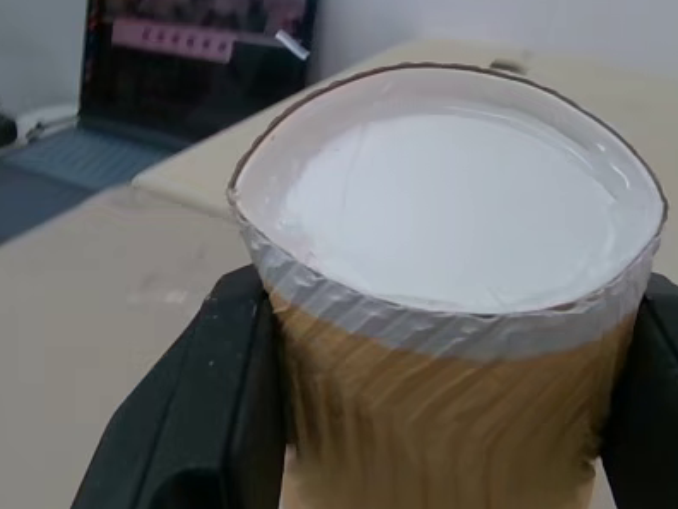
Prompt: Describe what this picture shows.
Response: A gripper with dark fingers holds a tan and white cup above a pale tabletop, with an open laptop in the background.

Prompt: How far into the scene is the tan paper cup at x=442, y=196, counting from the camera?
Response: Somewhere near 0.080 metres.

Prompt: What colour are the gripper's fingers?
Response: Black or dark grey

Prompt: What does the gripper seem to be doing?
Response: Grasping a cup

